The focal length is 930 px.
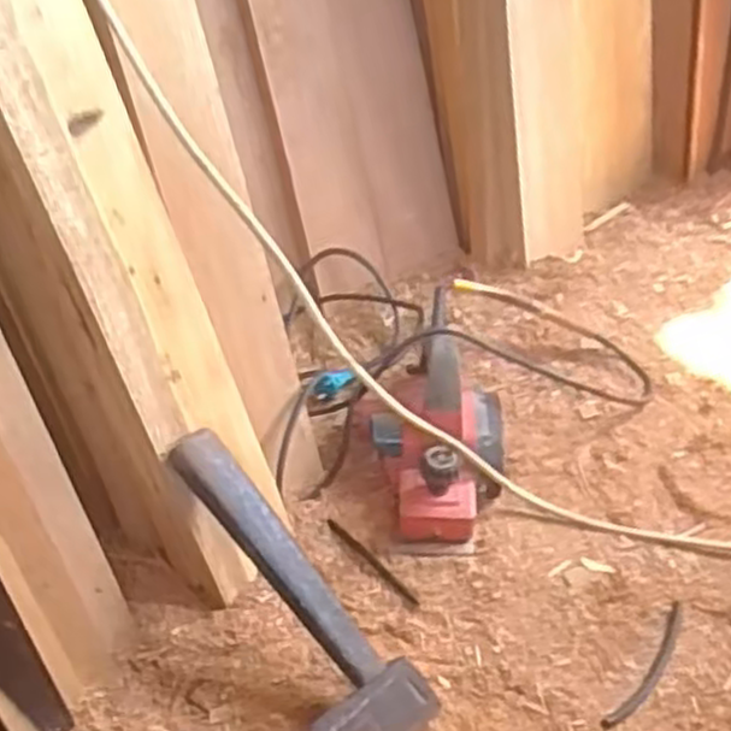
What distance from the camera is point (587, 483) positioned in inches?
41.61

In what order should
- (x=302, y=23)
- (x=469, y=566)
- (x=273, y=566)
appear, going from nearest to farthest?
(x=273, y=566) < (x=469, y=566) < (x=302, y=23)

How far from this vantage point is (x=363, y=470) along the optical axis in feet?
3.518

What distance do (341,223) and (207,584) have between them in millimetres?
554

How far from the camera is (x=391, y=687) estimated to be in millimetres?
809

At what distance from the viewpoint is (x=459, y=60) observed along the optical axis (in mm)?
1456

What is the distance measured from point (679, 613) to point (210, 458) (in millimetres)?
490

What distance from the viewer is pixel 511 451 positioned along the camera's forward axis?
1091 mm

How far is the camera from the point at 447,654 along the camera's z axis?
881 millimetres

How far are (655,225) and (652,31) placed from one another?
290 millimetres

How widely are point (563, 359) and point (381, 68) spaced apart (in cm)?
46.8

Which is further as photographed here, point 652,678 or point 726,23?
point 726,23

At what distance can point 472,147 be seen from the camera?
1429mm

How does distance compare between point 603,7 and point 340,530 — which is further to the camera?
point 603,7

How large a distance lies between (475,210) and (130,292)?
2.351 feet

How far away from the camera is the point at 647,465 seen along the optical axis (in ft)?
3.556

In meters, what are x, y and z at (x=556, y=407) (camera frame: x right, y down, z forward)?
(0.230, 0.055, 1.152)

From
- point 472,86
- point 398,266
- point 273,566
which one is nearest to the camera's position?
point 273,566

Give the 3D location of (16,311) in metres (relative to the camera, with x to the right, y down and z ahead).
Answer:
(-0.337, -0.051, 0.884)

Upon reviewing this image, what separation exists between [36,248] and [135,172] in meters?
0.105

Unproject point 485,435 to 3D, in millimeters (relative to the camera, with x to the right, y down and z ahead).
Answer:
(128, 79, 1015)

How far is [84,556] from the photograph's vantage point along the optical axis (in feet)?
2.532

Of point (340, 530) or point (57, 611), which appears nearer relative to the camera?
point (57, 611)
